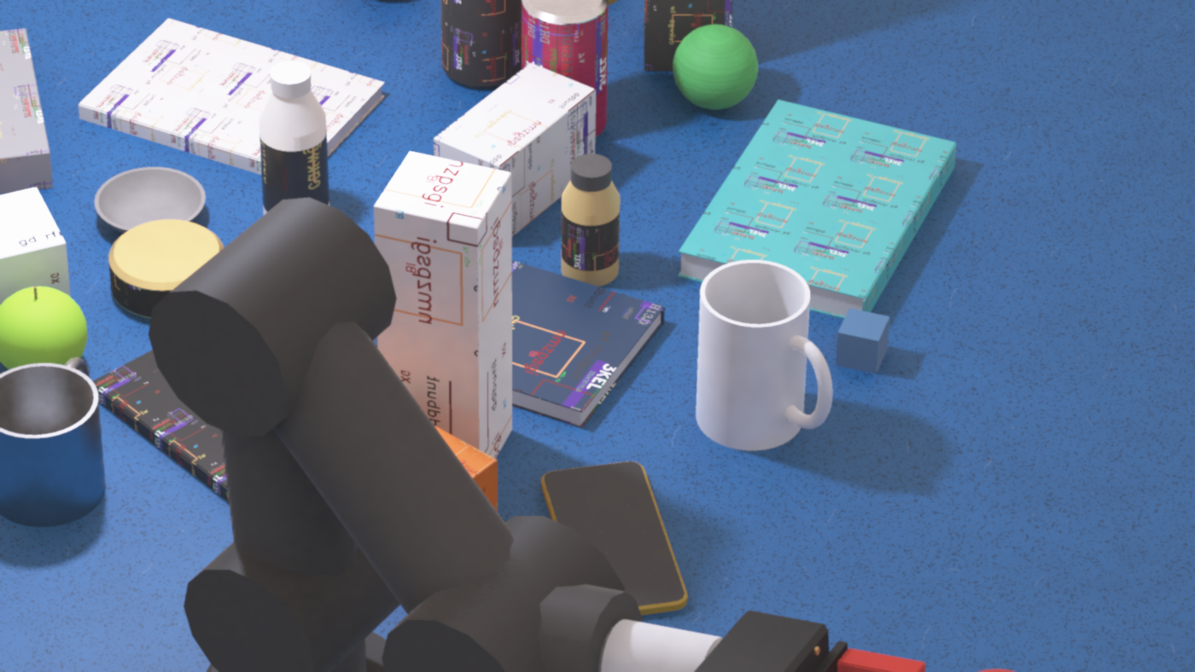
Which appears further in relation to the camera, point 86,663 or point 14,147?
point 14,147

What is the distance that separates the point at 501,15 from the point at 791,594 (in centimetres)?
63.2

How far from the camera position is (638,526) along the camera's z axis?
2701mm

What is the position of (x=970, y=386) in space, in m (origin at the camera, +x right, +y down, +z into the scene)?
(0.268, 0.037, 2.838)

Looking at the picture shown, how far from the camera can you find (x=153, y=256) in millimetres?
2890

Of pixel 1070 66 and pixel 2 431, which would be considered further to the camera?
pixel 1070 66

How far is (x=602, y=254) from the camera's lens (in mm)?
2908

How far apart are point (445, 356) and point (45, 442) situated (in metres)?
0.275

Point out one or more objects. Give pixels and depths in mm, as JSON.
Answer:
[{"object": "book", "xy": [823, 204], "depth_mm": 2970}, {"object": "cube", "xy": [862, 340], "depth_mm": 2834}]

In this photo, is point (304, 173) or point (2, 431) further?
point (304, 173)

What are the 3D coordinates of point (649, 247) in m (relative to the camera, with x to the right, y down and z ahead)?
(0.039, -0.066, 2.964)

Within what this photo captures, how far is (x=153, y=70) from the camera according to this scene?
3.116 meters

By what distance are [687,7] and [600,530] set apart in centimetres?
57.3

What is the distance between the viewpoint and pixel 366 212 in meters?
2.994

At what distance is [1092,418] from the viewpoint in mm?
2812

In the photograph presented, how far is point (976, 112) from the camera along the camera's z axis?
3108 millimetres

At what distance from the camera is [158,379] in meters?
2.814

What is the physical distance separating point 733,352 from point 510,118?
1.095 ft
